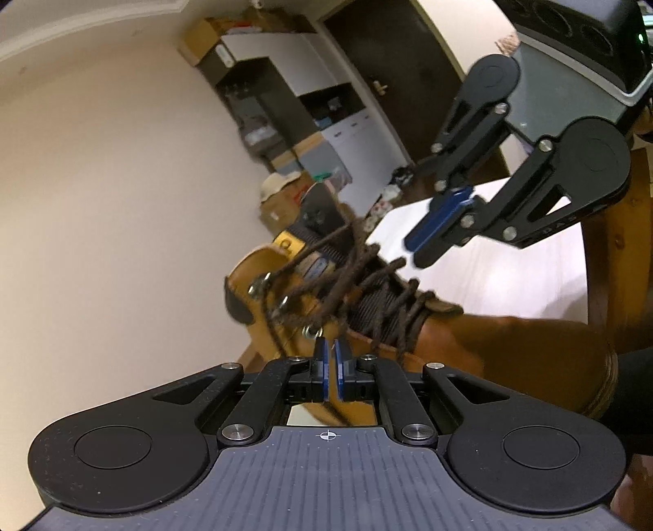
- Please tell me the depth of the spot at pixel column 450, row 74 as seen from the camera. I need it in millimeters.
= 2566
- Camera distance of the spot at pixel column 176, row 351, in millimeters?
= 1617
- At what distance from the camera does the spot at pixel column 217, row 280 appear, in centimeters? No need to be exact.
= 192
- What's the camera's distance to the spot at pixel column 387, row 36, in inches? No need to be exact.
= 101
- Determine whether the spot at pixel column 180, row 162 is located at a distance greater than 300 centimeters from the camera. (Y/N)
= N.
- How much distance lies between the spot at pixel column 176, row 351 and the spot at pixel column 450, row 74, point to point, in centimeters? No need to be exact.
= 351
